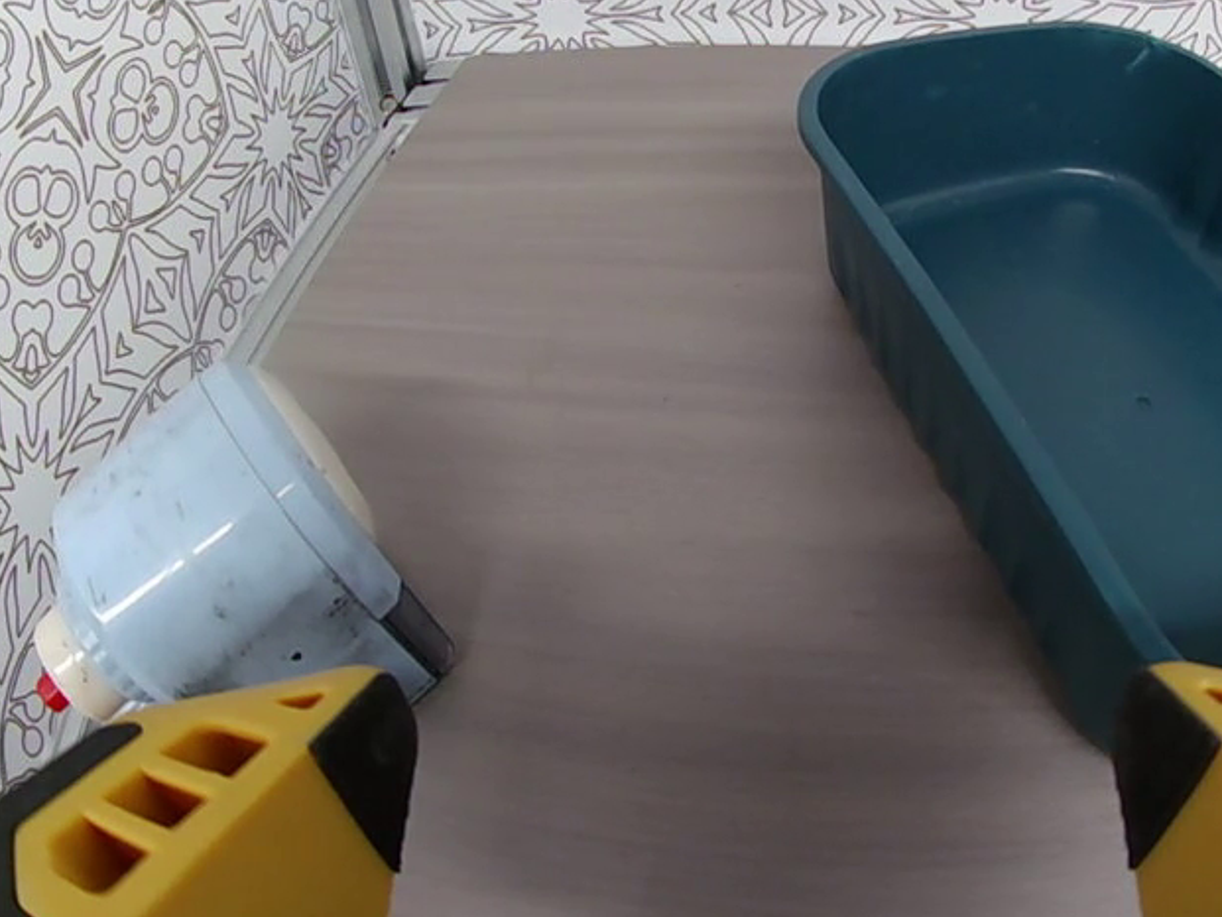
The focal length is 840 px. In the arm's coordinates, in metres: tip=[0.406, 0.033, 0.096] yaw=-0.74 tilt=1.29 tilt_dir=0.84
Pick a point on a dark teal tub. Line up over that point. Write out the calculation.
Dark teal tub: at (1144, 410)
Spot straight below the gripper: (755, 863)
Gap right in the image ≈ 0.121 m
Gap up in the image ≈ 0.117 m
Image right, in the arm's axes = (cos(yaw), sin(yaw)) = (cos(-0.74), sin(-0.74)) = (0.738, -0.674)
Image up, in the arm's axes = (-sin(yaw), cos(yaw)) = (0.674, 0.738)
Move = gap right * image right + gap up * image up = 0.121 * (0.738, -0.674) + 0.117 * (0.674, 0.738) = (0.168, 0.005) m
New position = tip + move = (0.406, 0.033) + (0.168, 0.005) = (0.574, 0.038) m
Distance to move = sqrt(0.168^2 + 0.005^2) = 0.168 m
Lined up before moving (within 0.02 m)? 0.168 >= 0.02, so no
